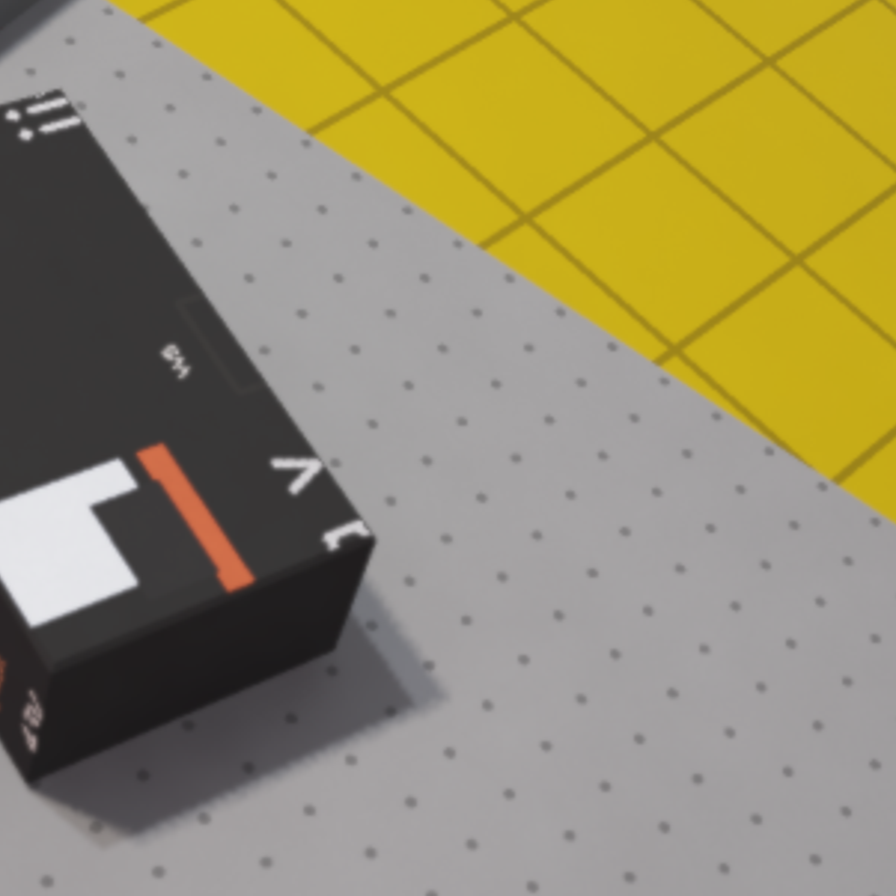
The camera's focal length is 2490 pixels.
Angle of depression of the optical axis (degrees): 50
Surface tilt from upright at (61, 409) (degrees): 90
